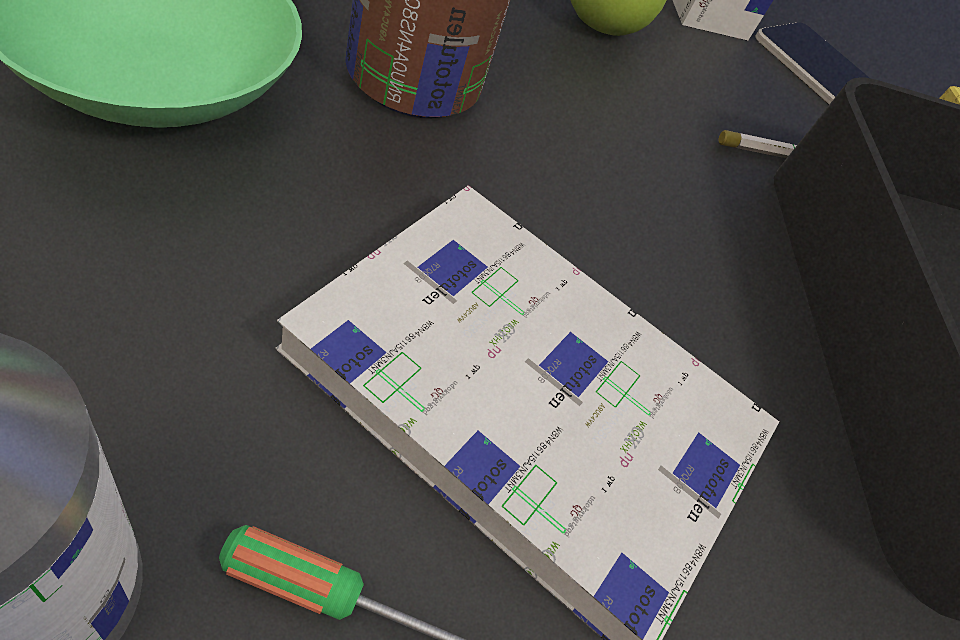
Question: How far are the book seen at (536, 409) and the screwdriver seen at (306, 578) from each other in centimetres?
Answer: 11.5 cm.

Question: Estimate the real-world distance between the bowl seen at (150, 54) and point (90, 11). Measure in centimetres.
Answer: 3.9 cm.

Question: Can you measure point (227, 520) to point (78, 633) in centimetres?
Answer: 7.0 cm.

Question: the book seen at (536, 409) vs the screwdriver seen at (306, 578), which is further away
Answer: The book.

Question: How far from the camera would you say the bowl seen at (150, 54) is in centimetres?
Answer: 39.3 cm.

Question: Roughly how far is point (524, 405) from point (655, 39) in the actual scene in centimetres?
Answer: 39.3 cm.

